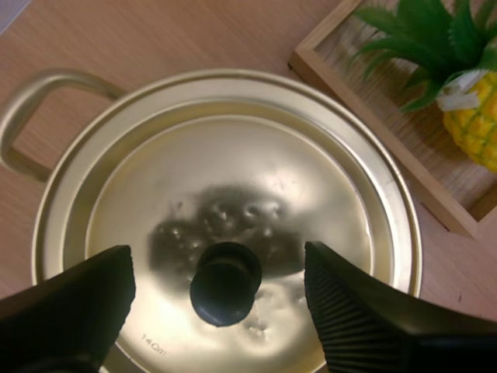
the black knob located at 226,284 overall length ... 33 mm
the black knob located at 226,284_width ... 23 mm
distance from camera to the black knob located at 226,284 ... 106 mm
